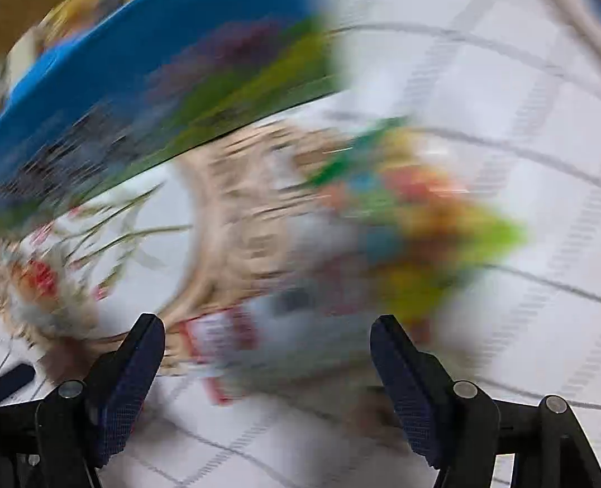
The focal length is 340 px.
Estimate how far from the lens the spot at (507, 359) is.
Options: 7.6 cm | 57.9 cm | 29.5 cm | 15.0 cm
15.0 cm
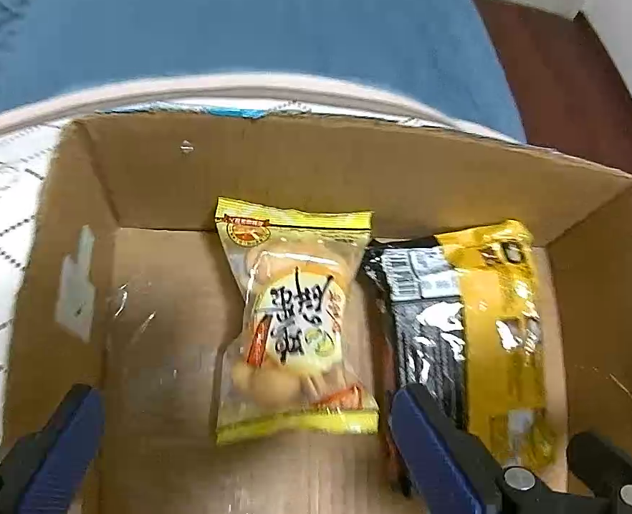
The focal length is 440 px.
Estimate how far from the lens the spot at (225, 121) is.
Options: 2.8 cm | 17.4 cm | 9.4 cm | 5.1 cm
17.4 cm
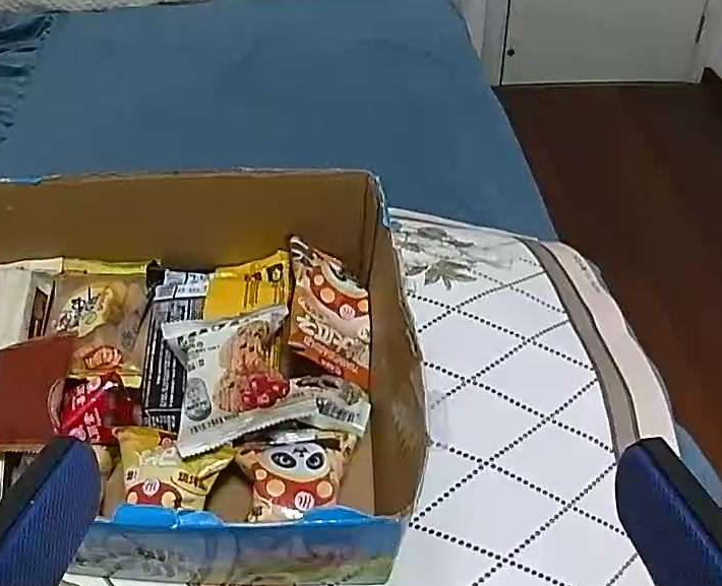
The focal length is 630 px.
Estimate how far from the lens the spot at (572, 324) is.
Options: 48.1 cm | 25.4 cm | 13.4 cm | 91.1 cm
48.1 cm
